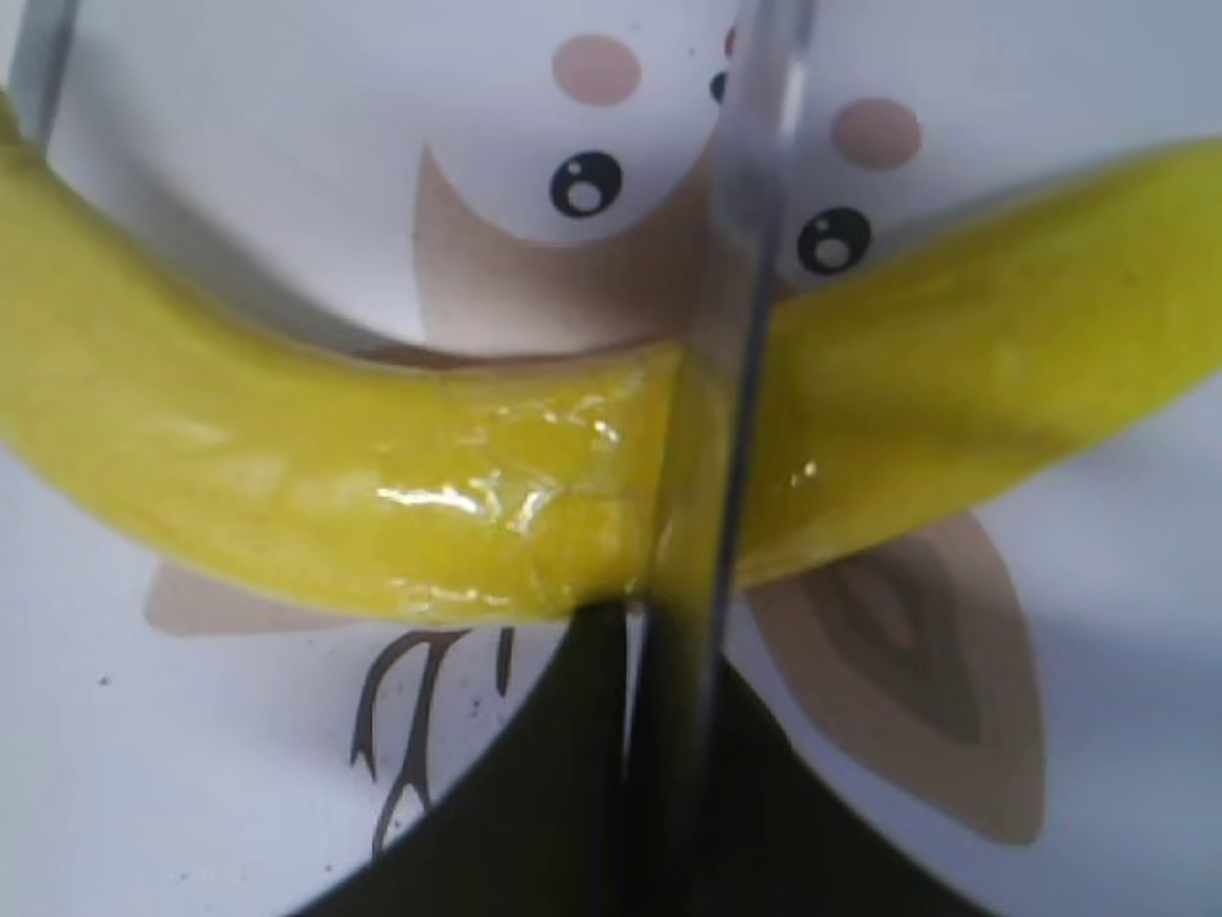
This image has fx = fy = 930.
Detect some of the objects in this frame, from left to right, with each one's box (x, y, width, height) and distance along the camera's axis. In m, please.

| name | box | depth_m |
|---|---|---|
| yellow banana | [0, 109, 1222, 514] | 0.105 |
| white cartoon cutting board | [0, 0, 1222, 917] | 0.131 |

